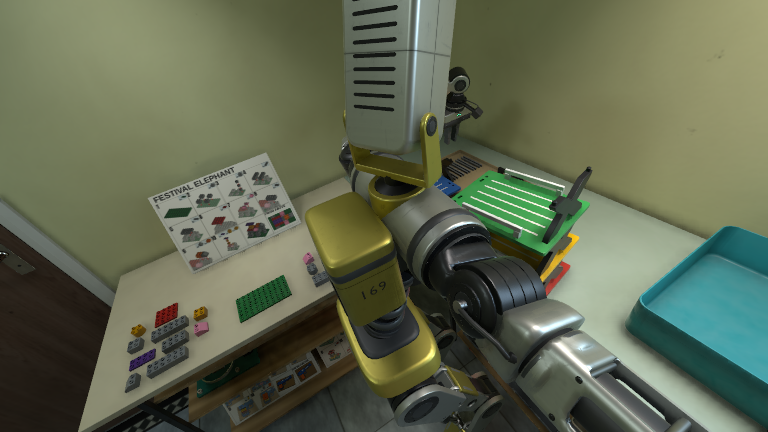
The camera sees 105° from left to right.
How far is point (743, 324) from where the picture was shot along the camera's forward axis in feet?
2.018

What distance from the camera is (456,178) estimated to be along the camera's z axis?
121.6 cm

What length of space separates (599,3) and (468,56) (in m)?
0.526

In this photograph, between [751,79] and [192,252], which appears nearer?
[751,79]

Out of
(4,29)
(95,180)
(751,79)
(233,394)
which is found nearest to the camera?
(751,79)

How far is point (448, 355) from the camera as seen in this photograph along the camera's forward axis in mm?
1446

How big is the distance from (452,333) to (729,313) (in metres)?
0.670

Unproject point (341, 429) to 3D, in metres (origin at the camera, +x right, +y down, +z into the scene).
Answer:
(-0.186, 0.933, 1.288)

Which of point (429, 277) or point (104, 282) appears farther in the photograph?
point (104, 282)

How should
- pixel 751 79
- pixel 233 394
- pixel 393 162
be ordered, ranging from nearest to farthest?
1. pixel 393 162
2. pixel 751 79
3. pixel 233 394

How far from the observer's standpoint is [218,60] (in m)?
0.978

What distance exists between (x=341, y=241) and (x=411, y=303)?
33.0cm

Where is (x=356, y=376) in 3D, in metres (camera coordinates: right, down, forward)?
(-0.135, 0.789, 1.450)

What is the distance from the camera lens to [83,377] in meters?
1.280

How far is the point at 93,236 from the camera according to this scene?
1.046 meters

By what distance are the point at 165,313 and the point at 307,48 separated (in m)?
1.026

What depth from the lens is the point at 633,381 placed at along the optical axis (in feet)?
0.875

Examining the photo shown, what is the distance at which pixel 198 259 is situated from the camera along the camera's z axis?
1067 millimetres

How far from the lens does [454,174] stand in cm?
122.5

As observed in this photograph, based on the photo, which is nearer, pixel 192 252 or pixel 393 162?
pixel 393 162

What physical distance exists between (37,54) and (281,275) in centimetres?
87.7

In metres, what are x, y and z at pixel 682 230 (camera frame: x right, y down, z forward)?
(0.835, 0.041, 0.825)

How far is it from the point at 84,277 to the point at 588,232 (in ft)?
5.676
